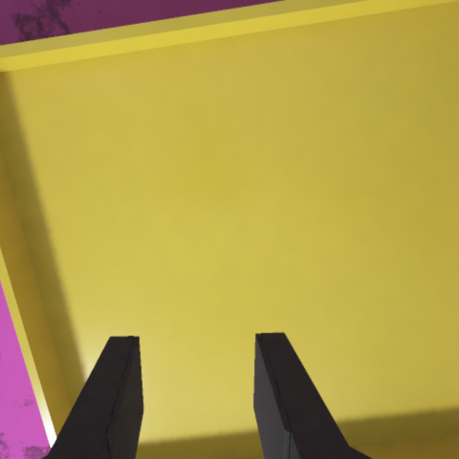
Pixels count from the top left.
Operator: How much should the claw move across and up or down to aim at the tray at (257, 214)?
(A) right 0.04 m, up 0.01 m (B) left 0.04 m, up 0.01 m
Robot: A
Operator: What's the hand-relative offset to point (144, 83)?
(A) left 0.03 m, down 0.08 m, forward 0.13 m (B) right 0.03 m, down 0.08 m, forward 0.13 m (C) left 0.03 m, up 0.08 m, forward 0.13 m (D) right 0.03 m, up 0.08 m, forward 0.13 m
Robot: C
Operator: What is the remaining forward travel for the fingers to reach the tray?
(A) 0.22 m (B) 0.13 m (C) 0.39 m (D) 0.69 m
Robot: B
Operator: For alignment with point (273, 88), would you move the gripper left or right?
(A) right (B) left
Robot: A
